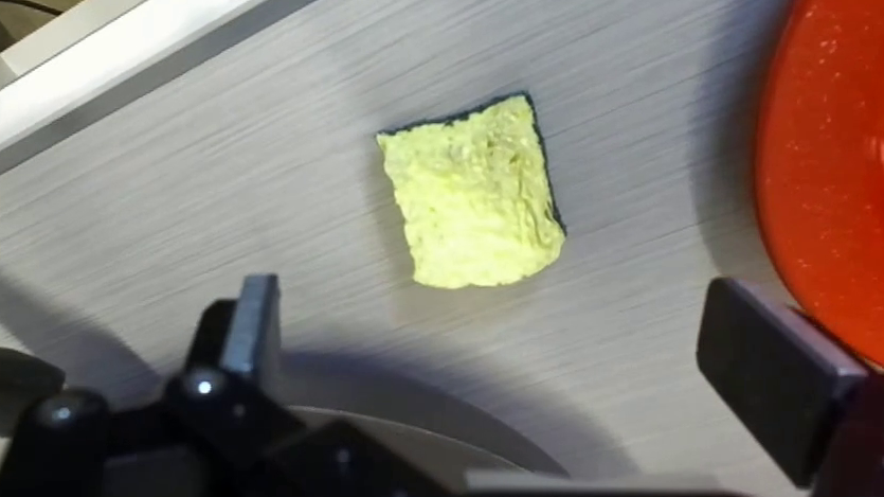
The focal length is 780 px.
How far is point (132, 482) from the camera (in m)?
0.110
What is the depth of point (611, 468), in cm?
36.6
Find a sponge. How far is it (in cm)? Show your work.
Pixel: (476, 196)
Endpoints: (452, 116), (498, 285)
Apparent span = √((498 − 452)² + (285 − 116)²) = 175 px
True span ≈ 6.4 cm
Distance = focal length × true span / apparent span = 780 × 6.4 / 175 = 28.5 cm
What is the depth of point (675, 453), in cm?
35.4
